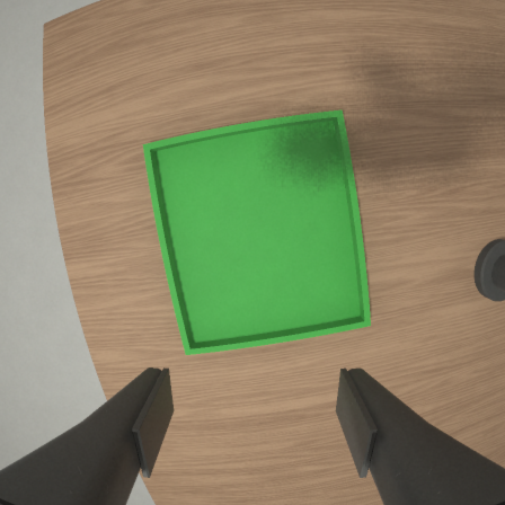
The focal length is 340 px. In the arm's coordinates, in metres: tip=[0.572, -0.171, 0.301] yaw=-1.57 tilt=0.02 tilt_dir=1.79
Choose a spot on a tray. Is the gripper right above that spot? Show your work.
Tray: pixel (260, 231)
Going straight down, the gripper lands at: (259, 244)
Gap right in the image ≈ 0.002 m
Gap up in the image ≈ 0.016 m
Image right, in the arm's axes = (cos(yaw), sin(yaw)) = (cos(-1.57), sin(-1.57)) = (0.001, -1.000)
Image up, in the arm's axes = (-sin(yaw), cos(yaw)) = (1.000, 0.001)
Move = gap right × image right + gap up × image up = 0.002 × (0.001, -1.000) + 0.016 × (1.000, 0.001) = (0.016, -0.002) m
New position = tip + move = (0.572, -0.171) + (0.016, -0.002) = (0.588, -0.173) m
Distance to move = √(0.016² + (-0.002)²) = 0.016 m
Lined up (within 0.02 m)? 0.016 < 0.02, so yes
